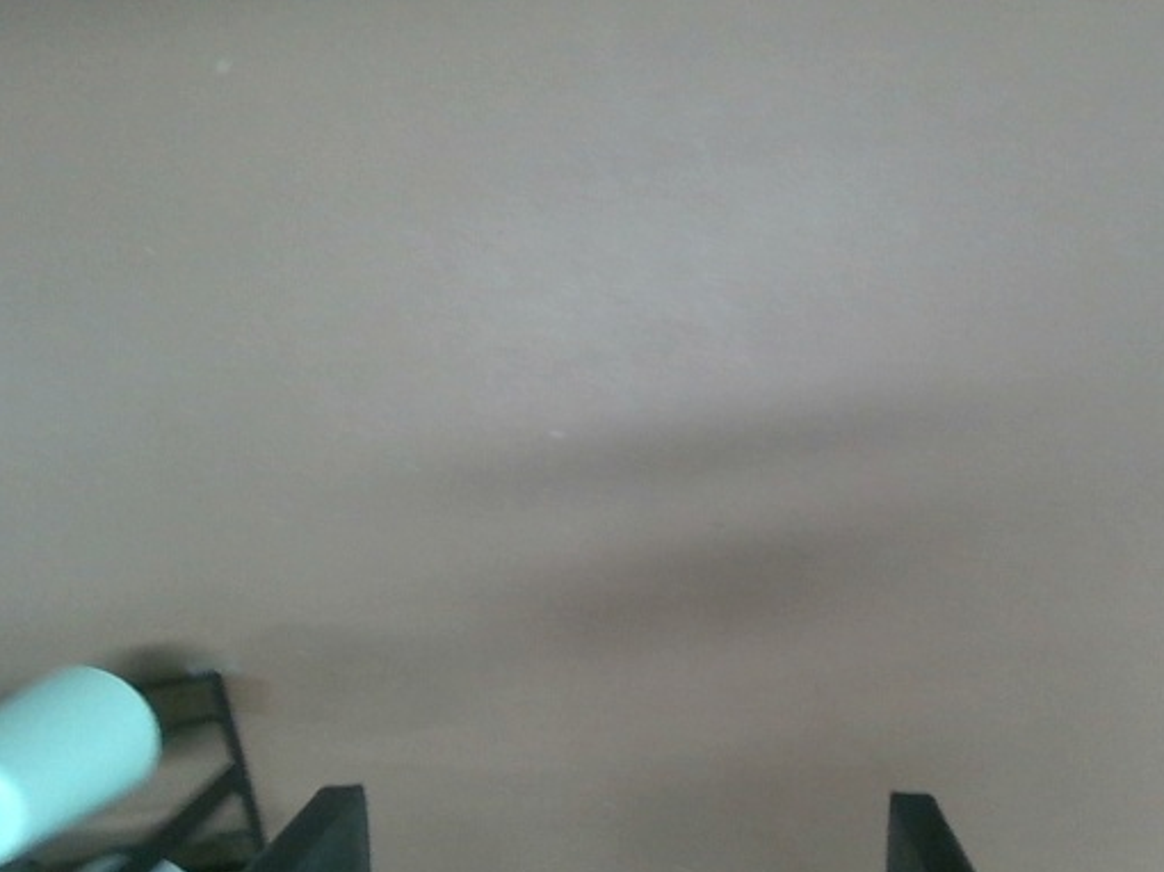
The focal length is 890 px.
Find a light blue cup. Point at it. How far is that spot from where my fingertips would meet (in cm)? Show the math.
Where the fingertips would meet: pixel (636, 811), depth ≈ 16.4 cm
Light blue cup: pixel (74, 743), depth ≈ 43.2 cm
Ahead = object depth − fingertip depth = 43.2 − 16.4 = 26.8 cm
Right of the fingertips ≈ -29.6 cm
Down from the fingertips ≈ 6.5 cm
Total distance = √(ahead² + right² + down²) = √(26.8² + (-29.6)² + 6.5²) = 40.5 cm
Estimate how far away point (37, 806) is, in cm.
40.1
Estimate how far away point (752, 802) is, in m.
0.574
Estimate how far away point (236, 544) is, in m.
0.534
